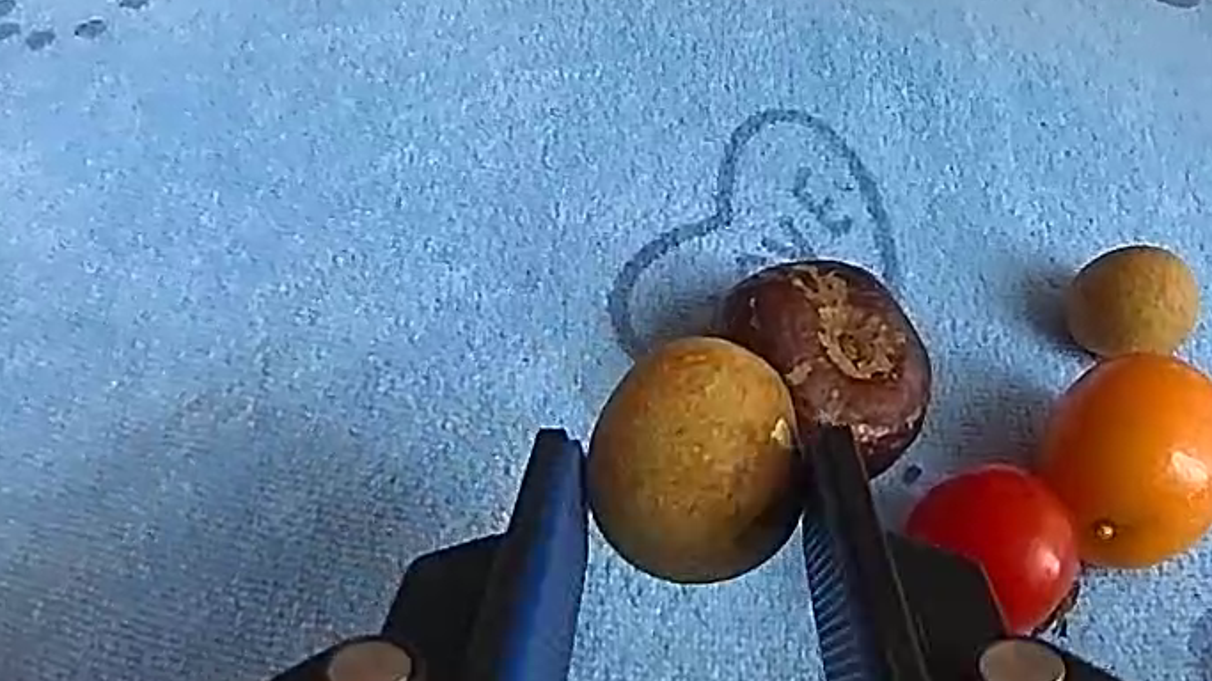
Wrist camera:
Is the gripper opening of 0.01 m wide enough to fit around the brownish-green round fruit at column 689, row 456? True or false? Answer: false
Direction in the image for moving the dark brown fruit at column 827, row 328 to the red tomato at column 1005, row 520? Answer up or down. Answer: down
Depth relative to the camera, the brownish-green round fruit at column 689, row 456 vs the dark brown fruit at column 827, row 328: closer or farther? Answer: closer
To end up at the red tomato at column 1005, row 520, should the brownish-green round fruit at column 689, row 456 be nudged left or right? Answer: right
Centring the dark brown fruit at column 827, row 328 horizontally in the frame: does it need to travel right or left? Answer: left
